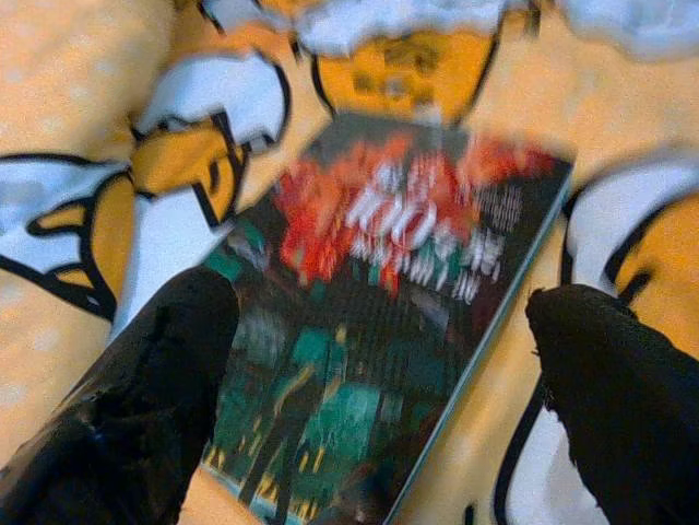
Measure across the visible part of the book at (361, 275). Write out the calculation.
Real size ≈ 19.7 cm
Edge pixels: (244, 503), (438, 127)
Size in the image = sqrt((438 - 244)^2 + (503 - 127)^2) = 423 px
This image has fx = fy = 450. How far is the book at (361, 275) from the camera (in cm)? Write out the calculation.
Depth = focal length * real size / size in the image = 450 * 19.7 / 423 = 21.0 cm
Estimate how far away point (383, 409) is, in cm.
16.1
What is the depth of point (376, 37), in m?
0.328
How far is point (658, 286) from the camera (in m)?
0.178
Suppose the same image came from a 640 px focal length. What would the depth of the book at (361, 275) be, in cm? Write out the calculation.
Depth = focal length * real size / size in the image = 640 * 19.7 / 423 = 29.8 cm
